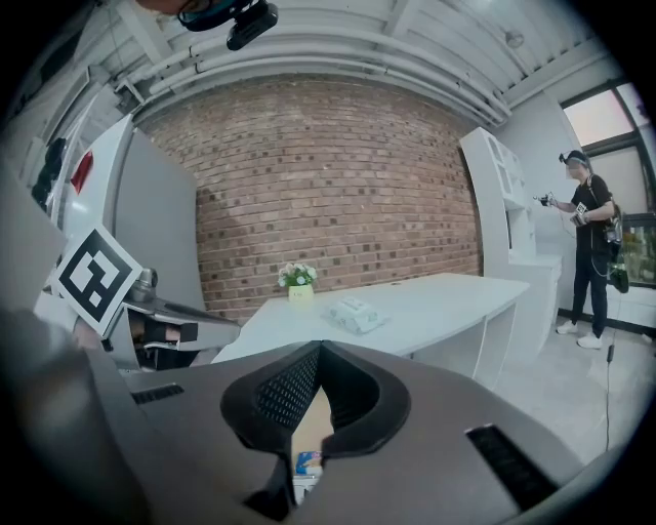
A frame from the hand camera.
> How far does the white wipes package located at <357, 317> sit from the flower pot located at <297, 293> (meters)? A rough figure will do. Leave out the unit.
0.40
